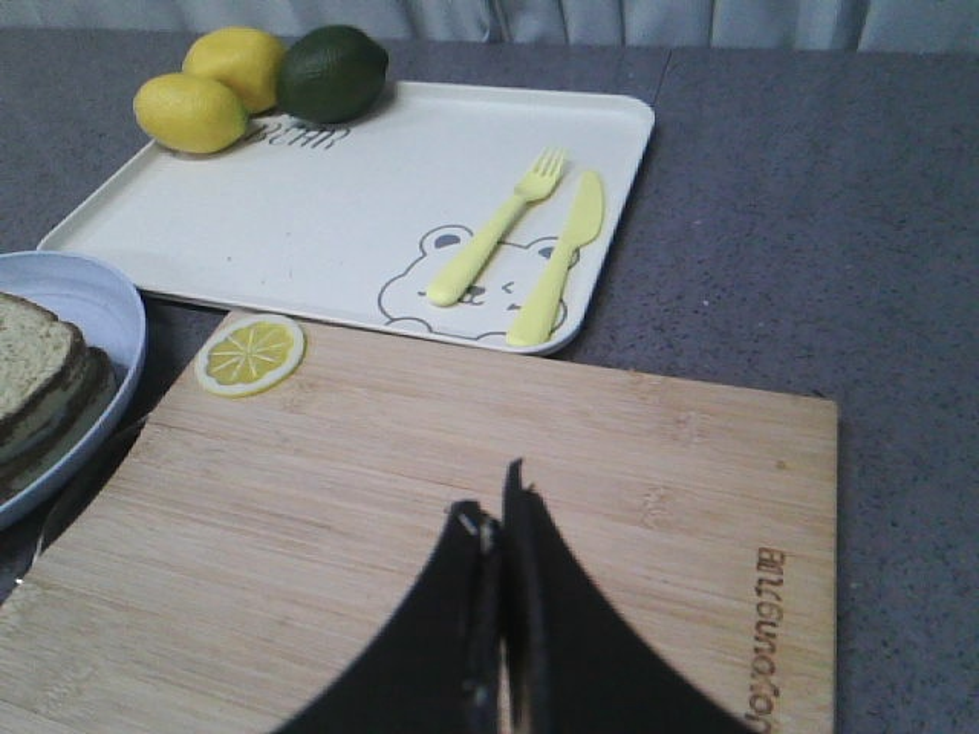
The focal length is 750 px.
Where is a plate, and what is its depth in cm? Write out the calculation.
Pixel: (331, 225)
Opposite edges: (96, 191), (615, 226)
Apparent span = sqrt((615 - 96)^2 + (226 - 191)^2) = 520 px
Real span: about 37.6 cm
Distance from the camera = focal length * real span / apparent span = 750 * 37.6 / 520 = 54.2 cm
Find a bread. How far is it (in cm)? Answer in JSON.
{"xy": [55, 378], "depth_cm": 36.8}
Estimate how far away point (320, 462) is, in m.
0.358
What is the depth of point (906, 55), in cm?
58.5
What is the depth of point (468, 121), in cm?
58.6
